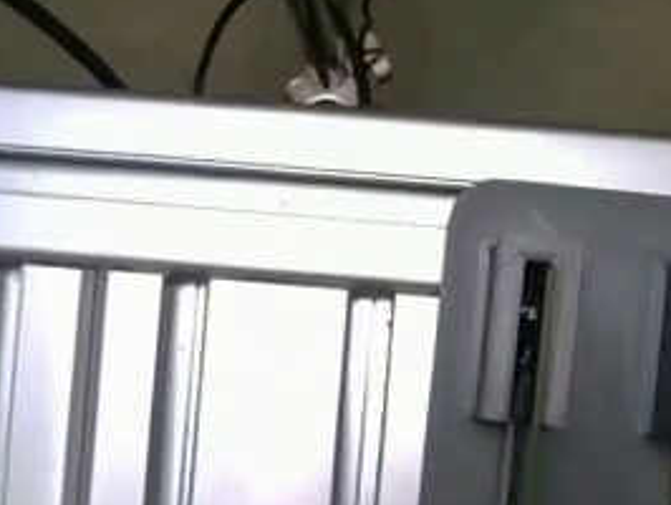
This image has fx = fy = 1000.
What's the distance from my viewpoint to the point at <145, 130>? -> 22.1 centimetres
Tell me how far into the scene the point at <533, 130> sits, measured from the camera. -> 21.5 centimetres
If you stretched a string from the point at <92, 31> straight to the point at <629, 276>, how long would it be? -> 102.8 centimetres
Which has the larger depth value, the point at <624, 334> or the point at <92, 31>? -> the point at <92, 31>
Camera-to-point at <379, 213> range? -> 21.7 centimetres
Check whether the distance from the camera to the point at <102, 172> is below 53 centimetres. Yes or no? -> yes
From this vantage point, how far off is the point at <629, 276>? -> 19.9 centimetres
